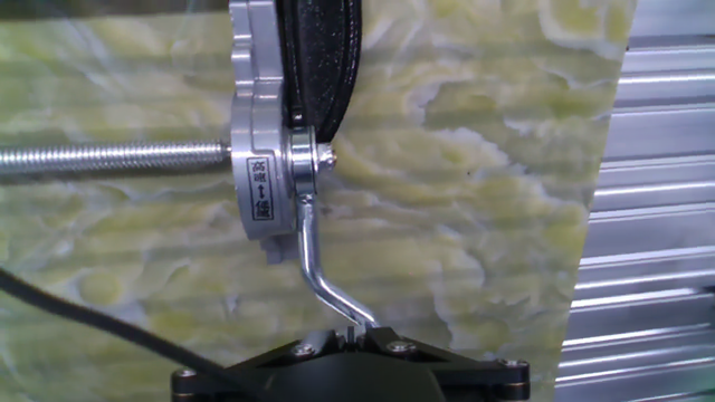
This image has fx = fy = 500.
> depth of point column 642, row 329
about 41 centimeters
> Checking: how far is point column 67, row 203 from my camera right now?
about 30 centimeters
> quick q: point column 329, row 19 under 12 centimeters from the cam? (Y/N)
N
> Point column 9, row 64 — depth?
about 26 centimeters
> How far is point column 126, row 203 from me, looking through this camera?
about 30 centimeters
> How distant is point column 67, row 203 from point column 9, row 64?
about 8 centimeters
